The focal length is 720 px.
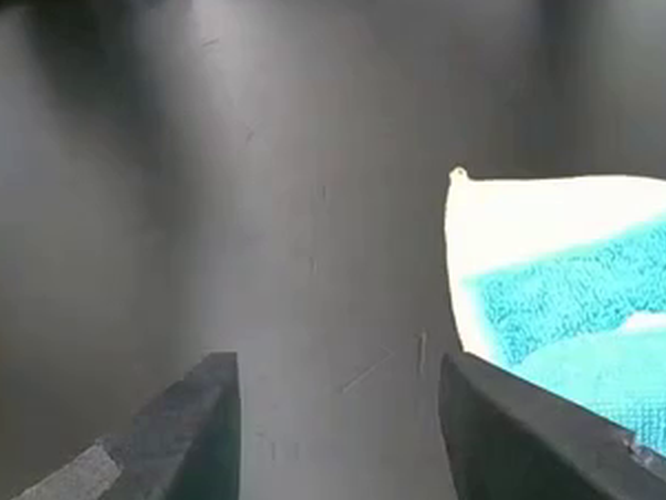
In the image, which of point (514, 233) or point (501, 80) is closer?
point (514, 233)

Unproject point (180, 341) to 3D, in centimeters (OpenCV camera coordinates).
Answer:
(-6.1, 3.7, 28.1)

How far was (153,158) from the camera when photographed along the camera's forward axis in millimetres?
349

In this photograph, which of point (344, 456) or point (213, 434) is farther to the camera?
point (344, 456)

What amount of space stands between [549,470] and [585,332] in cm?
17.4

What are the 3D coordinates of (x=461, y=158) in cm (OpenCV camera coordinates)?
(5.5, -4.0, 31.9)

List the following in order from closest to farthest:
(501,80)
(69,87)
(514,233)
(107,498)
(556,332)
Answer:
(107,498) < (556,332) < (514,233) < (501,80) < (69,87)

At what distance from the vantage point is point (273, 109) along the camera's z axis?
1.176 ft

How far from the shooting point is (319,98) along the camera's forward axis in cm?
35.8

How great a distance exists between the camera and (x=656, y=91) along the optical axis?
326 mm

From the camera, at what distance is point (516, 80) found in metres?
0.345

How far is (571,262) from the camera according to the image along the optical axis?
25.8cm

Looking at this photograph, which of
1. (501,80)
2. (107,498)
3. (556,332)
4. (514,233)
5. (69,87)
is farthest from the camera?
(69,87)

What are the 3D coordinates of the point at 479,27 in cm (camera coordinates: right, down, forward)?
(7.3, -11.3, 37.4)

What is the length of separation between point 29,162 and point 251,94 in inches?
4.71

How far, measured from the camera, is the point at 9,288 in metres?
0.310

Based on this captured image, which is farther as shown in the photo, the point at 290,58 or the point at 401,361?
the point at 290,58

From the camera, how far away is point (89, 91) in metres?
0.391

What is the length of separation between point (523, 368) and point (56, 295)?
7.80 inches

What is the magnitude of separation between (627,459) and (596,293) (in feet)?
0.598

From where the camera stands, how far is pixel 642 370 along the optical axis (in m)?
0.198

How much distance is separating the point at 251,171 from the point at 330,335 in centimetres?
9.9

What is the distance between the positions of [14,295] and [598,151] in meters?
0.259
